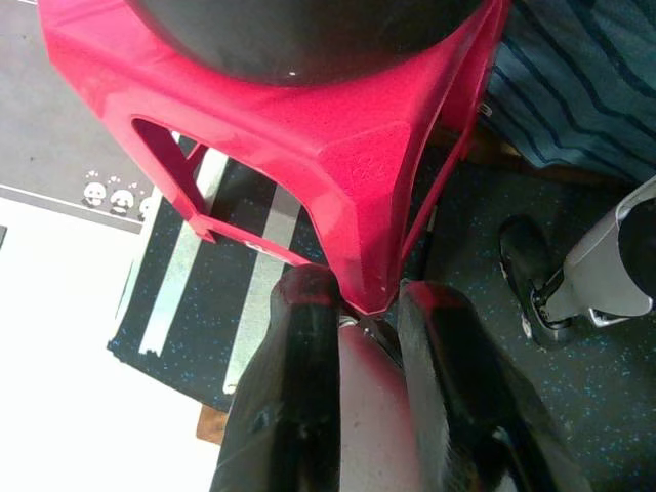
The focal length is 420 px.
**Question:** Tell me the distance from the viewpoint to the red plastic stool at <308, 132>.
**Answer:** 0.233 meters

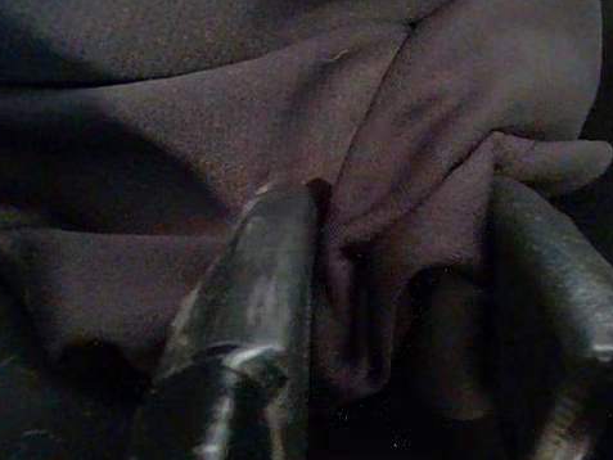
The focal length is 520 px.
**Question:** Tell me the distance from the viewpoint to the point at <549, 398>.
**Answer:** 0.063 meters

